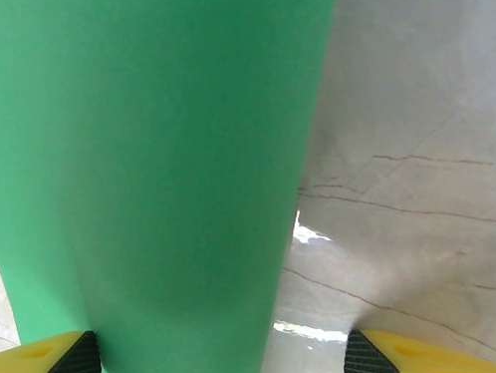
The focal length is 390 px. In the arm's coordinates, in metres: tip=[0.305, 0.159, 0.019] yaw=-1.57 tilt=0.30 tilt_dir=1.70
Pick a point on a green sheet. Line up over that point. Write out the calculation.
Green sheet: at (131, 162)
Where the gripper would land: (227, 334)
Offset right in the picture ≈ -0.020 m
Offset up in the picture ≈ 0.044 m
Picture right, in the arm's axes = (cos(yaw), sin(yaw)) = (cos(-1.57), sin(-1.57)) = (0.001, -1.000)
Picture up, in the arm's axes = (-sin(yaw), cos(yaw)) = (1.000, 0.001)
Move = offset right × picture right + offset up × picture up = -0.020 × (0.001, -1.000) + 0.044 × (1.000, 0.001) = (0.044, 0.020) m
New position = tip + move = (0.305, 0.159) + (0.044, 0.020) = (0.349, 0.179) m
Distance to move = √(0.044² + 0.020²) = 0.048 m
Lined up before moving (within 0.02 m)? 0.048 ≥ 0.02, so no
